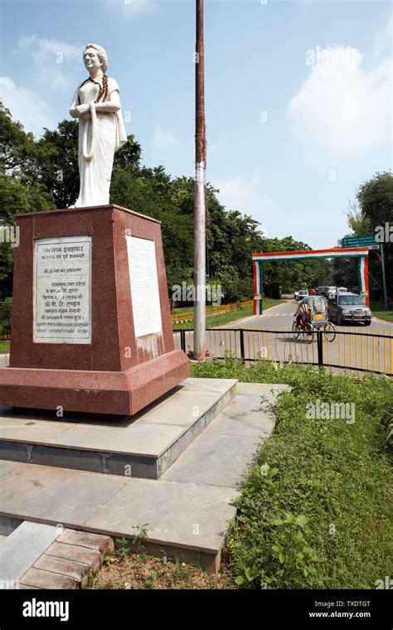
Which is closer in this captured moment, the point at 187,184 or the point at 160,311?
the point at 160,311

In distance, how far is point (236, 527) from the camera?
2.84 meters

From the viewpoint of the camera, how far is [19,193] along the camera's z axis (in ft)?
74.8

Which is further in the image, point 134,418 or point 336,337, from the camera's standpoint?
point 336,337

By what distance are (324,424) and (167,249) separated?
26.6 metres

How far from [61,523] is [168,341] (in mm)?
3014

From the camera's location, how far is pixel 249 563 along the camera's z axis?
255 cm

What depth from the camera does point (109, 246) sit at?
4.47 metres

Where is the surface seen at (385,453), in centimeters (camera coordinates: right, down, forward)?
(186, 136, 413)

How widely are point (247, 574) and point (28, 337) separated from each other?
3.46 meters

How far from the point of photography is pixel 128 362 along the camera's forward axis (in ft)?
14.7

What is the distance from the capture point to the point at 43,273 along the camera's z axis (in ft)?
15.6

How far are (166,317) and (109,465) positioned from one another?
2.42 meters

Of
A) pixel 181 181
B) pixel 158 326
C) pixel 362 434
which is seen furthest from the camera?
pixel 181 181

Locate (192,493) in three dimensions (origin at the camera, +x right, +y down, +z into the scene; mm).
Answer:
(-29, 1413, 3307)

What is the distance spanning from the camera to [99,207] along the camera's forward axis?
14.9 feet

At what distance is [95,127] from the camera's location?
5066 millimetres

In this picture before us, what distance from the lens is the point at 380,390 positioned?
20.2 ft

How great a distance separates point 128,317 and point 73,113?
8.93 feet

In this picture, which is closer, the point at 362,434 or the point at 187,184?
the point at 362,434

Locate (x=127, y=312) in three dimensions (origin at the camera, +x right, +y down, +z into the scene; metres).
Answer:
(-0.76, -0.03, 4.57)

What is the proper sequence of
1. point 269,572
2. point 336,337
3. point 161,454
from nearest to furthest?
point 269,572 → point 161,454 → point 336,337

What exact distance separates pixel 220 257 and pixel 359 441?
40.4 m
